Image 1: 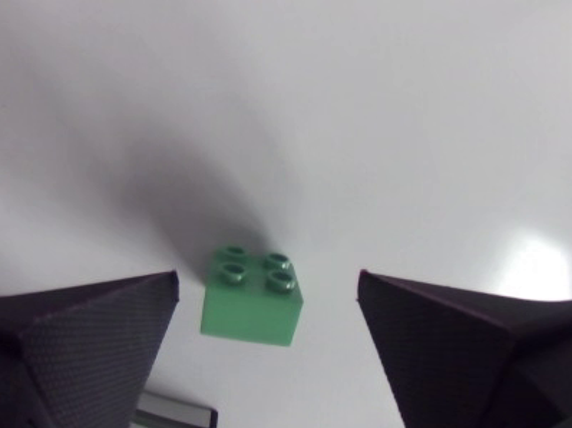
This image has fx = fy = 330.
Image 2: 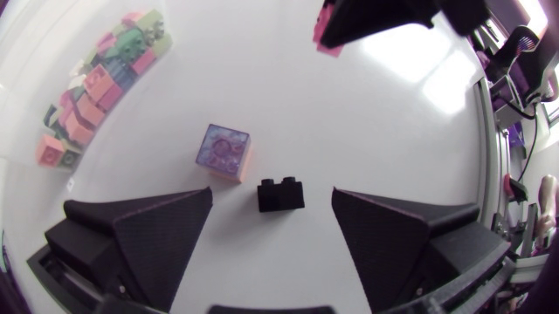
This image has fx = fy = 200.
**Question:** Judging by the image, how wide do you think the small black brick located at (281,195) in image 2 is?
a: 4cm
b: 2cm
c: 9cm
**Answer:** b: 2cm

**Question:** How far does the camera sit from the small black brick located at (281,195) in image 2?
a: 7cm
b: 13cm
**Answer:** b: 13cm

